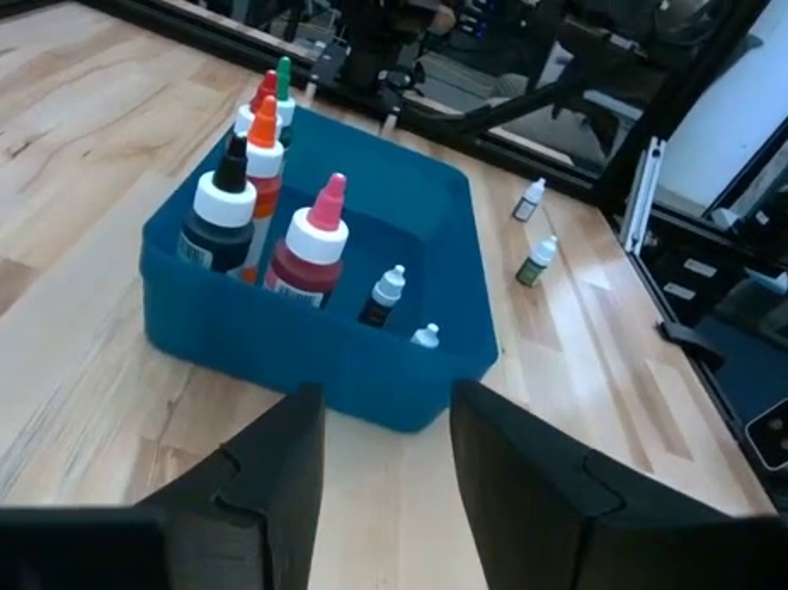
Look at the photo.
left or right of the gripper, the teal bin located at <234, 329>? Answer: Confirmed: left.
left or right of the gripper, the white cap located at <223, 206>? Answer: Confirmed: left.
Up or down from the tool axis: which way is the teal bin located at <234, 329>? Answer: Move down.
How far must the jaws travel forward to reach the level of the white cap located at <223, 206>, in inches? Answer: Roughly 6.2 in.
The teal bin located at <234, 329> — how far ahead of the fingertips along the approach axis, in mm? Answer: That'd be 161 mm.
